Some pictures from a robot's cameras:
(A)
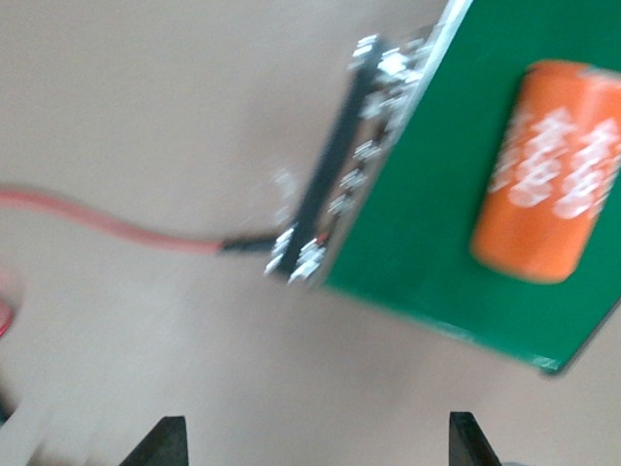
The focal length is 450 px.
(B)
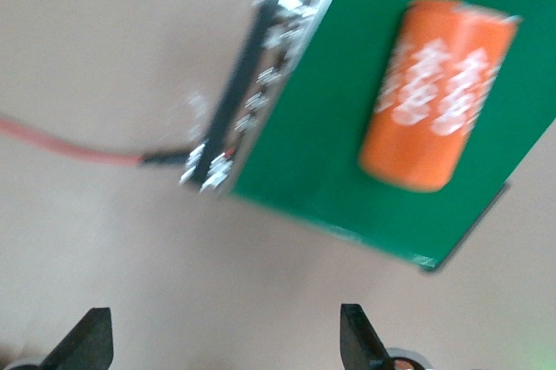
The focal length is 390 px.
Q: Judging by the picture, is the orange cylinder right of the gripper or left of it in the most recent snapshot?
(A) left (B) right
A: B
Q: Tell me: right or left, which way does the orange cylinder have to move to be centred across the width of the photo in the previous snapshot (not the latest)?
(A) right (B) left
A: B
